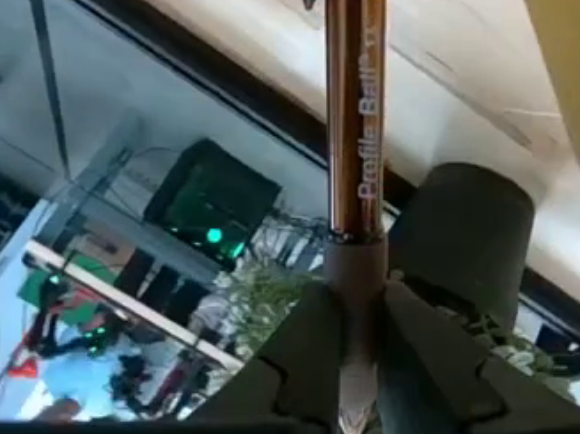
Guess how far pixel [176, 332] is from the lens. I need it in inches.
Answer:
I'd say 110.2 in.
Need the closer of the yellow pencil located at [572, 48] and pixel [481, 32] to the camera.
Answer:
Should be the yellow pencil located at [572, 48].
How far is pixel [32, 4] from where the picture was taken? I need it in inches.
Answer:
Somewhere near 95.7 in.
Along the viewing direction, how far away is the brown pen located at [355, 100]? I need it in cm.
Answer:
Roughly 8.7 cm.
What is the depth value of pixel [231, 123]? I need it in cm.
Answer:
Around 248.6 cm.
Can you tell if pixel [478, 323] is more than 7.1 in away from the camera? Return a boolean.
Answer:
true
